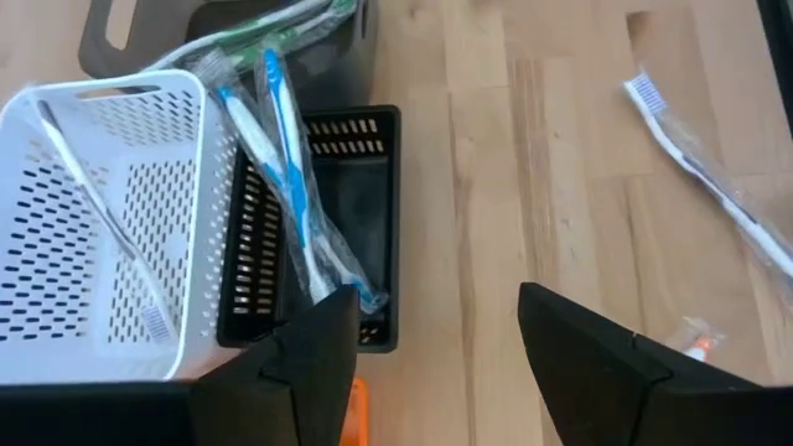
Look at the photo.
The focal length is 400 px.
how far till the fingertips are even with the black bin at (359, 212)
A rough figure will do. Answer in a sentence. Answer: To be level with the black bin at (359, 212), the gripper must still advance 8 inches.
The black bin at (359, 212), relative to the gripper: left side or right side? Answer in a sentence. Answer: To reach the black bin at (359, 212), the hand has to go left.
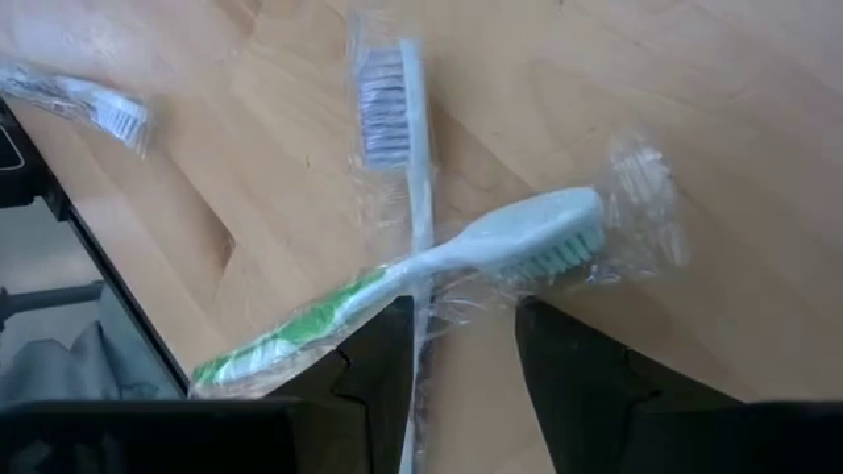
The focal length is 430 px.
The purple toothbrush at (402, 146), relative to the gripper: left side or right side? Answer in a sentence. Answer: To reach the purple toothbrush at (402, 146), the hand has to go left.
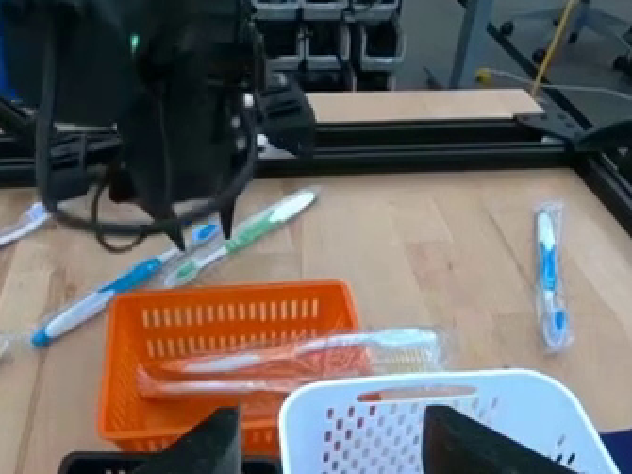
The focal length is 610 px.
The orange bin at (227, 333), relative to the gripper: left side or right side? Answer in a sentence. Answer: To reach the orange bin at (227, 333), the hand has to go left.
